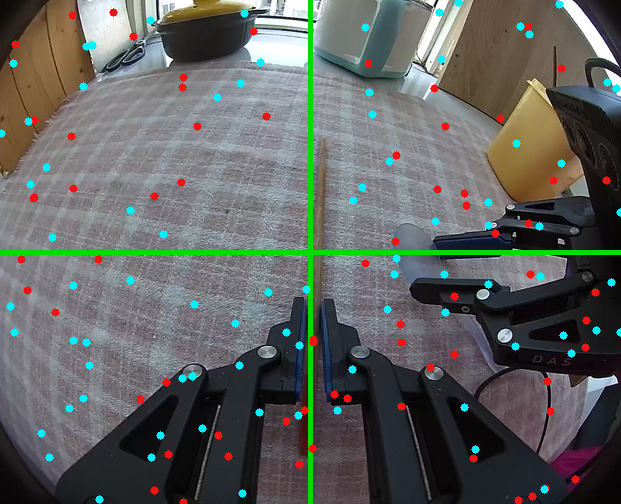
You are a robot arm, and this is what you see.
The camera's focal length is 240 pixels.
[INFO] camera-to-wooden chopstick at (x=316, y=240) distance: 15 cm
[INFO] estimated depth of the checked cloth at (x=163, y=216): 14 cm
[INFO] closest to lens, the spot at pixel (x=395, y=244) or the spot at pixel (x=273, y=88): the spot at pixel (x=395, y=244)
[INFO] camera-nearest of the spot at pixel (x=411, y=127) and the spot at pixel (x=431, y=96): the spot at pixel (x=411, y=127)
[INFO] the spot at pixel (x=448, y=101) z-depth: 32 cm
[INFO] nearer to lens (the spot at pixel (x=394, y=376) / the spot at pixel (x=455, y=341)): the spot at pixel (x=394, y=376)
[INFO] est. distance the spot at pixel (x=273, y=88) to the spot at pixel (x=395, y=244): 21 cm
